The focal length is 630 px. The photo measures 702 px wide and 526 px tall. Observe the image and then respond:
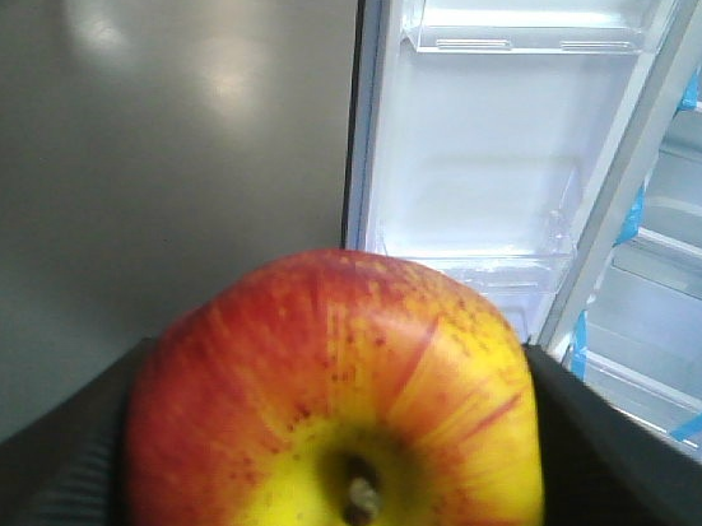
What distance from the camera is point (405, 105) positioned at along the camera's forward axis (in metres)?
0.769

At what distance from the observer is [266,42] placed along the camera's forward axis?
9.877ft

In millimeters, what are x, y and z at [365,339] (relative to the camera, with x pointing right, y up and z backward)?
(2, -11, -89)

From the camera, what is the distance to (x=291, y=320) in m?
0.090

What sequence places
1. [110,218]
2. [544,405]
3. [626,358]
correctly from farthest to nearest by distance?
1. [110,218]
2. [626,358]
3. [544,405]

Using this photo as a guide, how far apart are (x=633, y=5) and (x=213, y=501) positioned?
761 mm

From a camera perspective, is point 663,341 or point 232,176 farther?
point 232,176

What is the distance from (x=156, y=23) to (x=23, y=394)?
2169 millimetres

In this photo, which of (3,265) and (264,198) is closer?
(3,265)

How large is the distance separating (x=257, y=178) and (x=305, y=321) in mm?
2187

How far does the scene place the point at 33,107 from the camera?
2474 mm

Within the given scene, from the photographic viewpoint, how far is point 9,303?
1.764 m

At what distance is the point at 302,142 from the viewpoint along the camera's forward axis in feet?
7.921

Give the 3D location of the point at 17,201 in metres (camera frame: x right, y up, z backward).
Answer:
(-1.102, 0.203, -2.069)

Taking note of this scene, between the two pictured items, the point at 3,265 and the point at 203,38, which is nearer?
the point at 3,265

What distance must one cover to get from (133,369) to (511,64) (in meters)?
0.733

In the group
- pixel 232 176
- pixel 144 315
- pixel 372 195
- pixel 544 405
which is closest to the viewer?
pixel 544 405

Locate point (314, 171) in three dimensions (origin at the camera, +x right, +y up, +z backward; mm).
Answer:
(-137, 337, -2284)

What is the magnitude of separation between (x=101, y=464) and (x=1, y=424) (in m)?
1.659

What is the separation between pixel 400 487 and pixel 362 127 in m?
0.735

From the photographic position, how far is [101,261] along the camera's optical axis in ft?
6.230

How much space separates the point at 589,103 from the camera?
799 mm

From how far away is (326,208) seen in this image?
2.136m
